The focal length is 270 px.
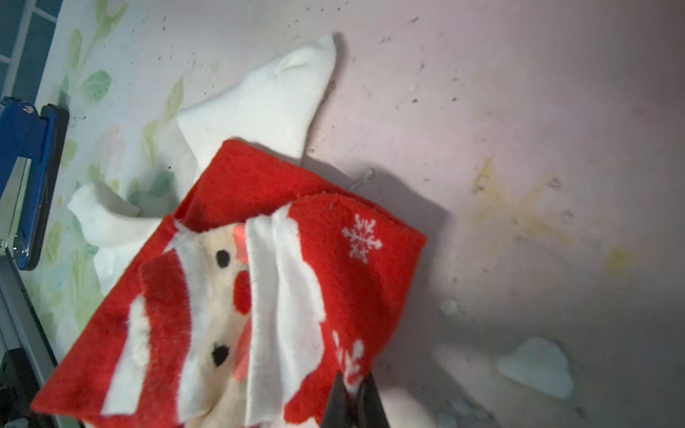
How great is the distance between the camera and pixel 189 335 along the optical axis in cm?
9.8

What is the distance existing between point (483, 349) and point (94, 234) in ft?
0.723

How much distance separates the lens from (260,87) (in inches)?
5.32

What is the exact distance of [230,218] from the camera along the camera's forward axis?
0.378 ft

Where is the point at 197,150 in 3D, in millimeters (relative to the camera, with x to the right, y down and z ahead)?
(-84, -34, 159)

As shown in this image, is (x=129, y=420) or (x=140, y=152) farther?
(x=140, y=152)

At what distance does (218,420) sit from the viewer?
0.102m

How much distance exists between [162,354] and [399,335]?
88 millimetres

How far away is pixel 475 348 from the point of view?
9.4 cm

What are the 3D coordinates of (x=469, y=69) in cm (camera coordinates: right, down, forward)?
(4.8, -5.0, 10.3)

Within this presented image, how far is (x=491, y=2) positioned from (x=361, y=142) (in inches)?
2.62

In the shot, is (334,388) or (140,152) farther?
(140,152)

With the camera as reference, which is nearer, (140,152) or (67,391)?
(67,391)

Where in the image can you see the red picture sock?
(250, 294)

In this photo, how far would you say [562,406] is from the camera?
3.20 inches

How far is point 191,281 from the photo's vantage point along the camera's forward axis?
100 mm

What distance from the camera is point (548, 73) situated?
0.092 m

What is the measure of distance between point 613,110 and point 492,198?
41 mm
